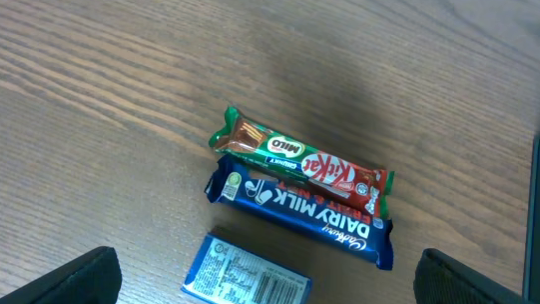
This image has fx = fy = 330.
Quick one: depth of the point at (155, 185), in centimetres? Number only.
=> 23.7
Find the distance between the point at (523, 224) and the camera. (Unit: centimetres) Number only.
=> 27.2
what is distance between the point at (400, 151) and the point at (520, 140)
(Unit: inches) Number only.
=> 4.8
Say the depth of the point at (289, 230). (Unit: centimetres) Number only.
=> 24.1
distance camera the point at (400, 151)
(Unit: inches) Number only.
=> 10.9
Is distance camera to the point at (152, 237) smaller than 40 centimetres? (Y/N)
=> Y.
